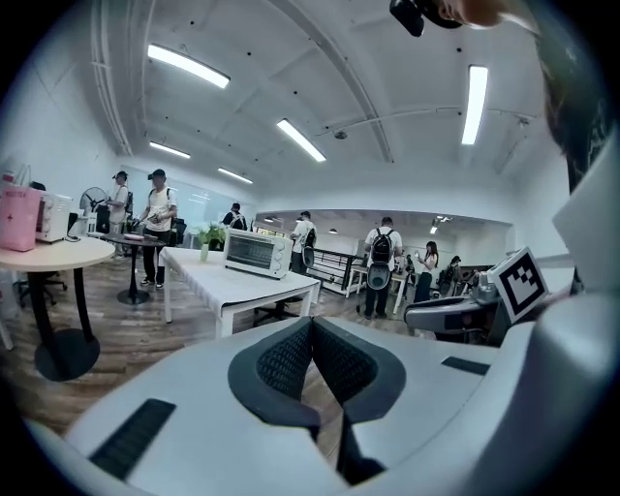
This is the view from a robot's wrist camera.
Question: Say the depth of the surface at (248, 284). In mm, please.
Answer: Close to 751 millimeters.

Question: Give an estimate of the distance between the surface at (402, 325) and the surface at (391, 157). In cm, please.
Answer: Looks like 387.8 centimeters.

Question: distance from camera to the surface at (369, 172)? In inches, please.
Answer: The surface at (369, 172) sits about 149.8 inches away.

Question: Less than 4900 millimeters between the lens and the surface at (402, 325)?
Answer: Yes.

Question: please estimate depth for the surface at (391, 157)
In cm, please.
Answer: Roughly 314.8 centimeters.

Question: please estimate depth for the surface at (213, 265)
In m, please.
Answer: Its depth is about 0.923 meters.

